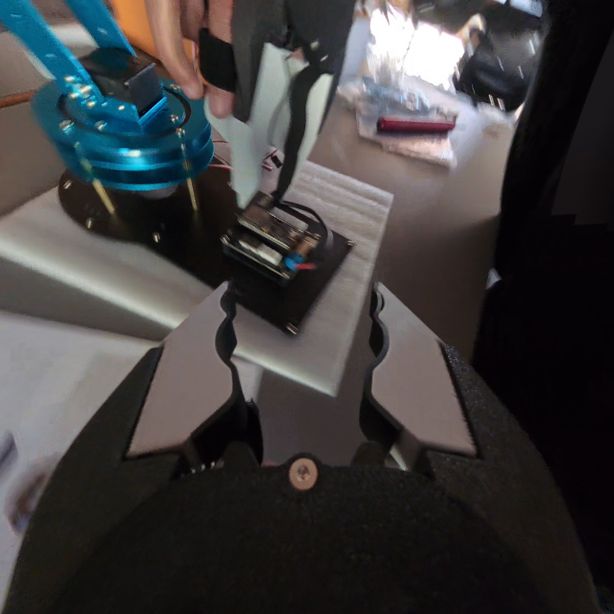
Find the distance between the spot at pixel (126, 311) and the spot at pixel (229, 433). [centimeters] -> 18.3 centimeters or so.
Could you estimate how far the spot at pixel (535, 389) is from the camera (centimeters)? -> Its depth is about 23.4 centimeters.
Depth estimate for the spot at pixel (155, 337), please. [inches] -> It's about 7.8 inches away.
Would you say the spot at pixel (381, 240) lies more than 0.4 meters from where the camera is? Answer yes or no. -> No
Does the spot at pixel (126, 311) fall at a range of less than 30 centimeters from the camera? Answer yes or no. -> Yes
